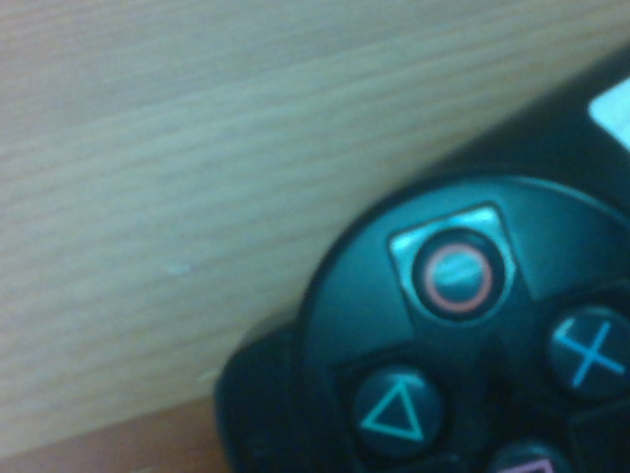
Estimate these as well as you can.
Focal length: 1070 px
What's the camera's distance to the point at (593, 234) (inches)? Around 4.5 in.
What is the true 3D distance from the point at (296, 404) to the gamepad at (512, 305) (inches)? Roughly 1.1 in.
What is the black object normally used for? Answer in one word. Gaming
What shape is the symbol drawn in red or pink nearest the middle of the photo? It is a circle.
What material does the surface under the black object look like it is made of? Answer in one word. Wood
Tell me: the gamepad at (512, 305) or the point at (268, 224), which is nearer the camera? the gamepad at (512, 305)
